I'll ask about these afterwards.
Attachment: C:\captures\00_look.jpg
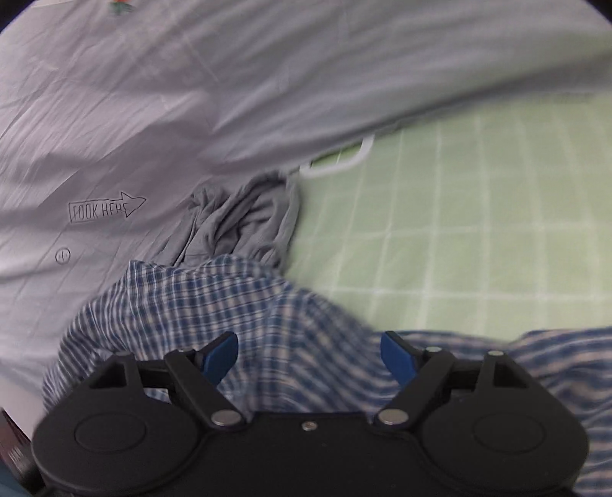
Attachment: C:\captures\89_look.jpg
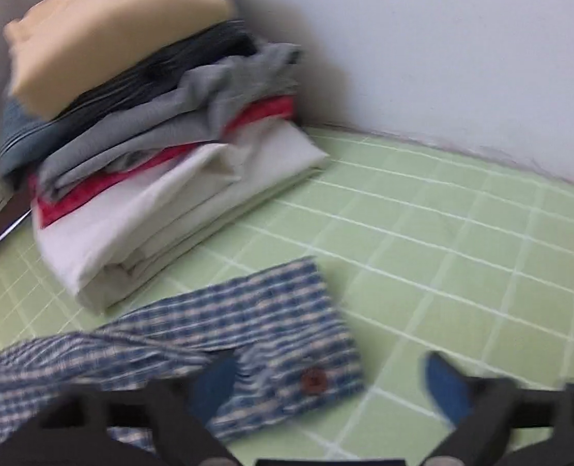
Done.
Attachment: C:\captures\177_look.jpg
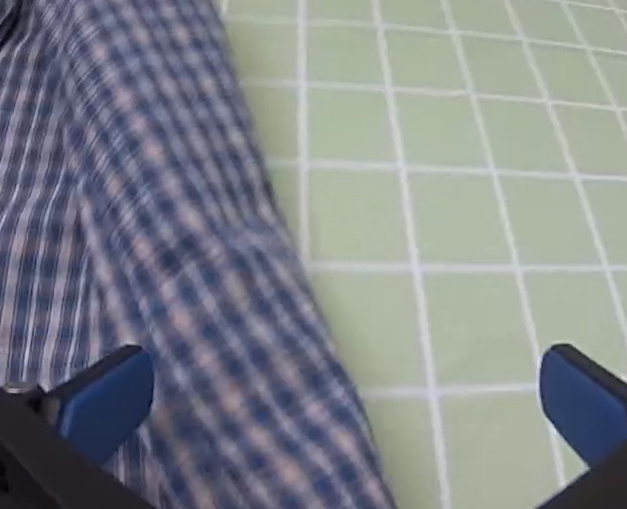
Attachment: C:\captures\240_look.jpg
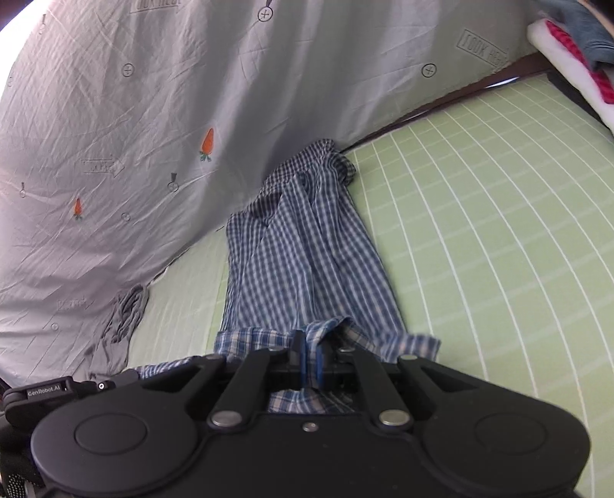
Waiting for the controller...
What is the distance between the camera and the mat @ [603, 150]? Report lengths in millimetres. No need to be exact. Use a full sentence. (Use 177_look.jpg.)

The camera's distance to the mat @ [603, 150] comes out to 272 mm.

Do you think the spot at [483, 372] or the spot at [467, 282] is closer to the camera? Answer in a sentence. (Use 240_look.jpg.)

When the spot at [483, 372] and the spot at [467, 282] are compared by distance to the camera, the closer is the spot at [483, 372].

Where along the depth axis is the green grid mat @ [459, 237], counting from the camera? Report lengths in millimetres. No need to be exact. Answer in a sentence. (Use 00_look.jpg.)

Along the camera's viewing axis, the green grid mat @ [459, 237] is 182 mm out.

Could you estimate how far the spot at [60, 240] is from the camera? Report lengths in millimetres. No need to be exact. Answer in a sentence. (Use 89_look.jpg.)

Along the camera's viewing axis, the spot at [60, 240] is 261 mm out.

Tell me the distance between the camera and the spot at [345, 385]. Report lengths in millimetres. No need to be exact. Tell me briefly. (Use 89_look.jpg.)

The depth at the spot at [345, 385] is 179 mm.

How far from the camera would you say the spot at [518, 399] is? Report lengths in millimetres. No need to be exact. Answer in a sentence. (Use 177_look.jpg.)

Looking through the camera, the spot at [518, 399] is about 200 mm away.

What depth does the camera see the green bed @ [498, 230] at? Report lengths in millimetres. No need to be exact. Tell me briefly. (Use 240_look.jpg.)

The green bed @ [498, 230] sits 253 mm from the camera.

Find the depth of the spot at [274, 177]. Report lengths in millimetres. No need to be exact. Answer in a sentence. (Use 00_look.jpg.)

Measured from the camera, the spot at [274, 177] is 306 mm away.

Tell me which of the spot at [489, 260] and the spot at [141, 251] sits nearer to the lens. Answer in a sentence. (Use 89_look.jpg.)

Looking at the spot at [489, 260] and the spot at [141, 251], what sits nearer the lens is the spot at [489, 260].

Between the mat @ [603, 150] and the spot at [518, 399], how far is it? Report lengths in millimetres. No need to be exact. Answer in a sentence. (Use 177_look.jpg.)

Taking depth into account, the spot at [518, 399] and the mat @ [603, 150] are 134 mm apart.

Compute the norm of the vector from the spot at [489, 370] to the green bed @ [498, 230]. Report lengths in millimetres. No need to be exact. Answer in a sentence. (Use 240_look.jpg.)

distance from the spot at [489, 370] to the green bed @ [498, 230] is roughly 146 mm

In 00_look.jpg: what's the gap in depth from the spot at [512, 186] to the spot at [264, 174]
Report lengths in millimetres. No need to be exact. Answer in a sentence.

Taking the spot at [512, 186] as the reference, the spot at [264, 174] is farther away by 138 mm.

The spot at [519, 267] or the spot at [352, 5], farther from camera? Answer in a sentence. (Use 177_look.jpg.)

Of the spot at [519, 267] and the spot at [352, 5], the one with the larger depth is the spot at [352, 5].

